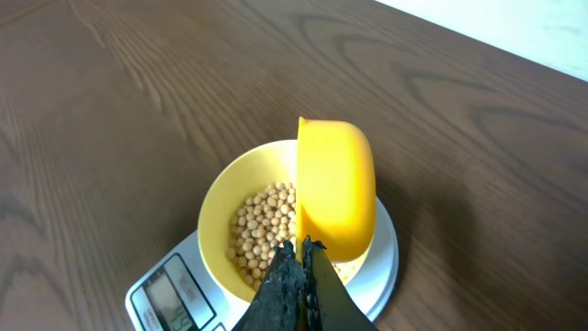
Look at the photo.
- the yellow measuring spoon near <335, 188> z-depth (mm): 110
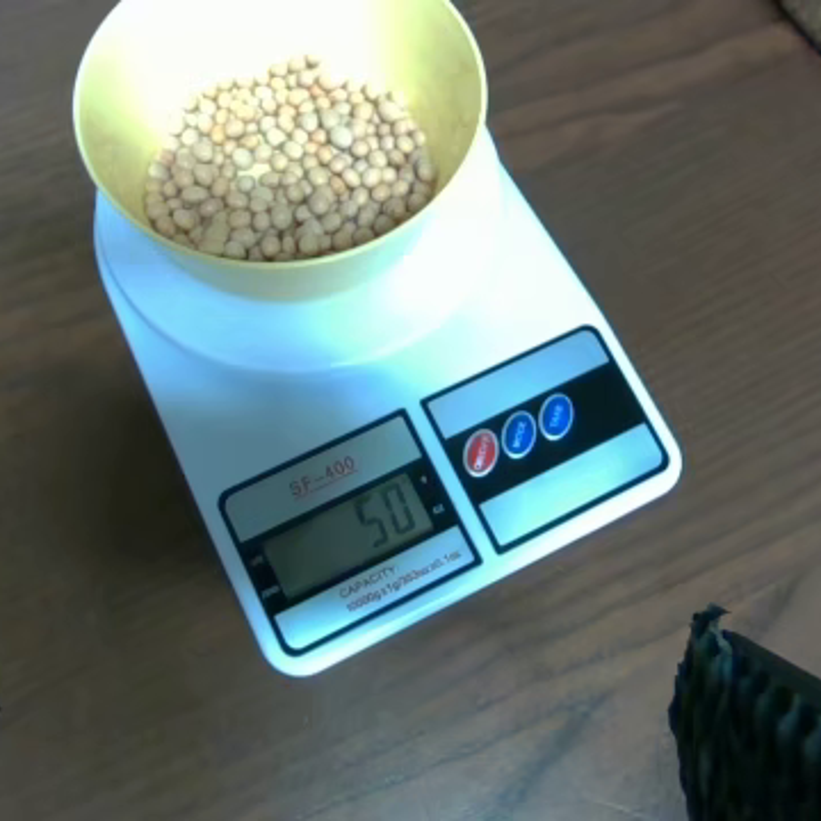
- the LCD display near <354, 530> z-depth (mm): 234
